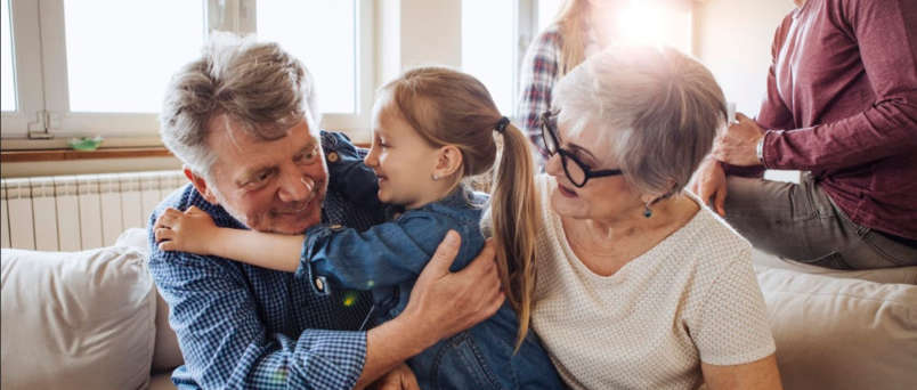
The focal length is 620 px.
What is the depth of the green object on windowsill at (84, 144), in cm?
278.7
